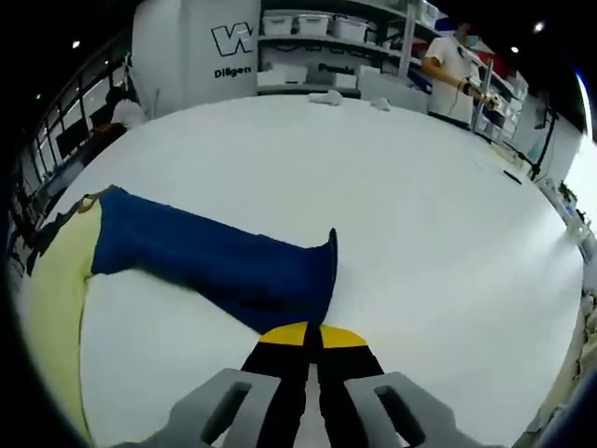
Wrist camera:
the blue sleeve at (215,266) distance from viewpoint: 0.139 m
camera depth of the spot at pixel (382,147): 0.348 m
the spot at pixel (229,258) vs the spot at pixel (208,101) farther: the spot at pixel (208,101)
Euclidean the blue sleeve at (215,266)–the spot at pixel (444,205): 0.288 m
